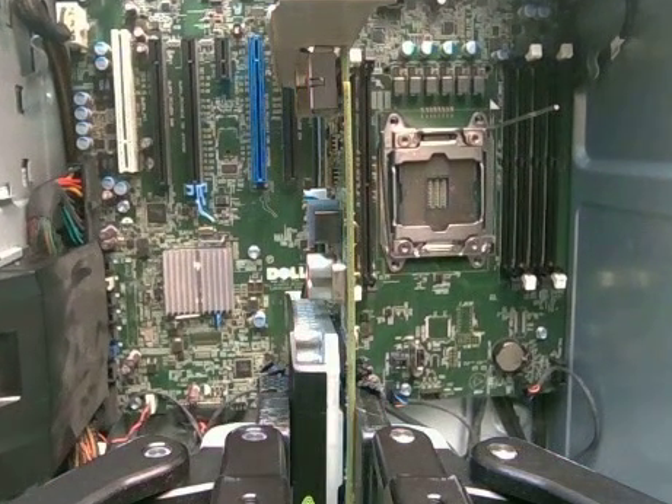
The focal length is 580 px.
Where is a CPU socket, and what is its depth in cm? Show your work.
Pixel: (435, 213)
Edge pixels: (435, 129), (438, 257)
Span in the image = √((438 − 435)² + (257 − 129)²) = 128 px
True span ≈ 8.3 cm
Distance from the camera = focal length × true span / span in the image = 580 × 8.3 / 128 = 37.6 cm
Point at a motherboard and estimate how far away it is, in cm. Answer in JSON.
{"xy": [222, 181], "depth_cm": 36.8}
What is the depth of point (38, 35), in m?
0.308
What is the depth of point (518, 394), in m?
0.397
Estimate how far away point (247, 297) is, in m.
0.377
